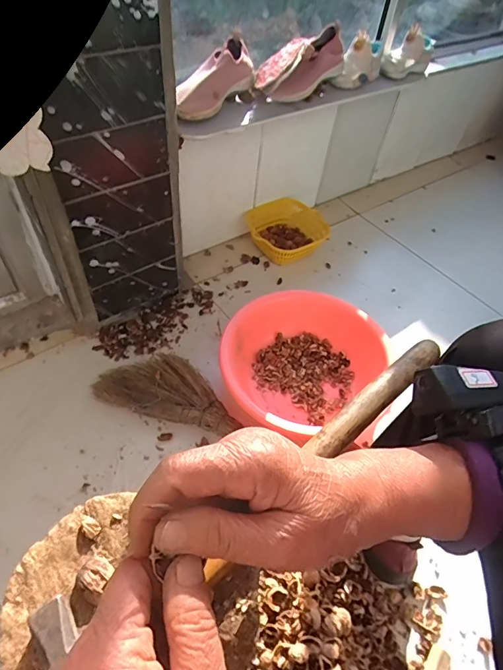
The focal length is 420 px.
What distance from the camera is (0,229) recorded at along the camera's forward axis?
0.816m

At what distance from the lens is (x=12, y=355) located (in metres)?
0.890

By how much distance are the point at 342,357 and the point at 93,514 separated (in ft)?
2.348

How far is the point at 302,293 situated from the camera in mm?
948

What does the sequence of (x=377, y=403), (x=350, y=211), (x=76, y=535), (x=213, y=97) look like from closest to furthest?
(x=76, y=535) < (x=377, y=403) < (x=213, y=97) < (x=350, y=211)

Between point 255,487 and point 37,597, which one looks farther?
point 37,597

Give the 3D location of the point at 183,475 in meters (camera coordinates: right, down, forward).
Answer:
(-0.031, 0.063, 0.187)

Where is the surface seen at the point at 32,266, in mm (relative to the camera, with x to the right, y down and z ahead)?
(-477, -150, 905)

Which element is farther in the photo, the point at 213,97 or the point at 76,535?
the point at 213,97

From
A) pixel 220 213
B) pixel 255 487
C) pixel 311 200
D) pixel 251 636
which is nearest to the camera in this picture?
pixel 255 487

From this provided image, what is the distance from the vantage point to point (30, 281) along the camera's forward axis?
928mm

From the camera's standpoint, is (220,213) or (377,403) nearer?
(377,403)

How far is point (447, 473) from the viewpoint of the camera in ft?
0.789

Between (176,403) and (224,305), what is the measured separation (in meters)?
0.307

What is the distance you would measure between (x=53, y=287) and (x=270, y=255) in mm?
546

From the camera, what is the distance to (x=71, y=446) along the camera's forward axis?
2.530 feet

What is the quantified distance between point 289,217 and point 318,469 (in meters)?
1.065

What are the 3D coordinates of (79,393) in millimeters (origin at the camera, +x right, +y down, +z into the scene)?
(-347, 118, 841)

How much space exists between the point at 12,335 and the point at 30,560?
762mm

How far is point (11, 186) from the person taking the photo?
0.761 metres

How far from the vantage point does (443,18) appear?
6.664ft

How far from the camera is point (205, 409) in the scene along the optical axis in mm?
808

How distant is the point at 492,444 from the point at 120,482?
0.647m
